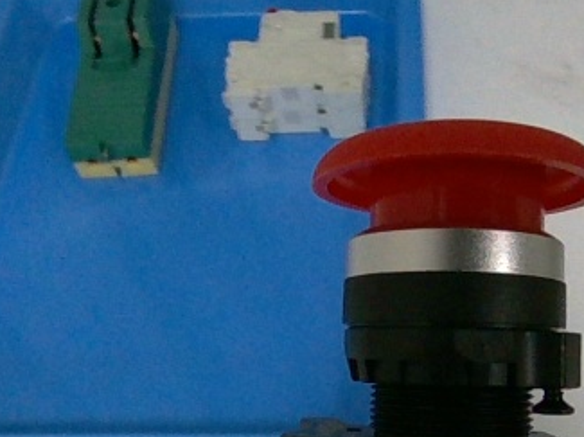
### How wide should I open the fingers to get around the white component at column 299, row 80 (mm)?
About 77 mm.

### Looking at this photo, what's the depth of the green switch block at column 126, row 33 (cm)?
The depth is 41.4 cm.

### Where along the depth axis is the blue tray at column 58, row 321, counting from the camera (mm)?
The camera is 367 mm from the blue tray at column 58, row 321.

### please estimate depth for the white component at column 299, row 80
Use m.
Its depth is about 0.389 m.

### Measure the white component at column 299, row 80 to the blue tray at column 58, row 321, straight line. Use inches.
About 7.1 in.

